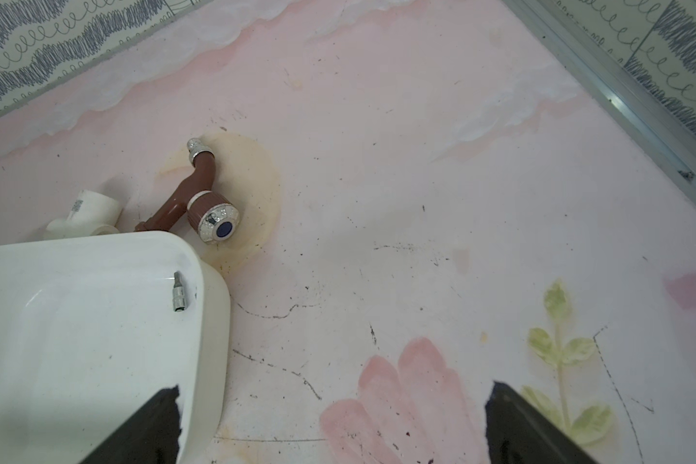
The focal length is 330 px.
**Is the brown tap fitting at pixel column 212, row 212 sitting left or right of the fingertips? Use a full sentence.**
Aligning the TCP with the brown tap fitting requires a shift to the left.

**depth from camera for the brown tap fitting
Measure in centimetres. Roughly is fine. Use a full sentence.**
By my estimate, the brown tap fitting is 27 centimeters from the camera.

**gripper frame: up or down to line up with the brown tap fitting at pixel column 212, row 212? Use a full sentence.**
For pointing at the brown tap fitting at pixel column 212, row 212, the required vertical shift in the gripper's own frame is down.

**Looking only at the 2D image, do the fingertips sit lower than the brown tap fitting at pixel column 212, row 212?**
Yes.

